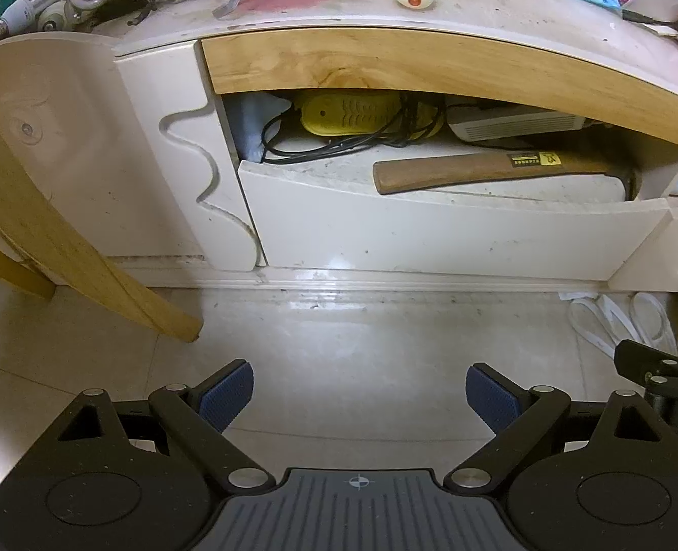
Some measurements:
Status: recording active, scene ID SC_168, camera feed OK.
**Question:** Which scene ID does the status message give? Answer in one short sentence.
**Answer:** The scene ID is SC_168.

**Question:** Is the distance from the camera to the wooden-handled hammer at 492,169 greater than the distance to the wooden chair leg at 82,252?
**Answer:** yes

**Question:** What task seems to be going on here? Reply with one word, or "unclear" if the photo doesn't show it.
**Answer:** Unclear

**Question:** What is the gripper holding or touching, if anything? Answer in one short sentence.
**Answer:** The gripper is not holding or touching anything.

**Question:** Depth difference? the point at 199,342 vs. the open cream drawer at 441,237.
**Answer:** My estimate is 10.5 cm.

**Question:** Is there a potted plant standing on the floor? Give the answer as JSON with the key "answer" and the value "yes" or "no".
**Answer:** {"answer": "no"}

